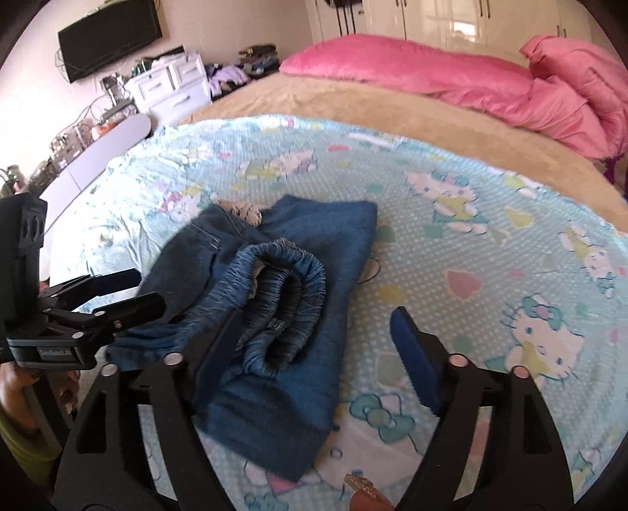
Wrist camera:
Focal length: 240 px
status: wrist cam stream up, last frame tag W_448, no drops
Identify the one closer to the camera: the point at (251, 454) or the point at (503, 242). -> The point at (251, 454) is nearer the lens.
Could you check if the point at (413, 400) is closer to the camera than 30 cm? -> Yes
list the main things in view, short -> Gripper, folded denim, bed, patterned sheet, pink bedding, TV, drawers, cabinets
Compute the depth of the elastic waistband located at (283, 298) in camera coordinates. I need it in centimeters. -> Looks like 15 cm.
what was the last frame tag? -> W_448
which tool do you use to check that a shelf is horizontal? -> A spirit level
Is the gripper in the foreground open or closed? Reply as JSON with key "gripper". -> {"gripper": "open"}
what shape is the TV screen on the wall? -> Rectangular
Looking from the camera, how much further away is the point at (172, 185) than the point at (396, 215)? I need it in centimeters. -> Around 14 cm deeper.
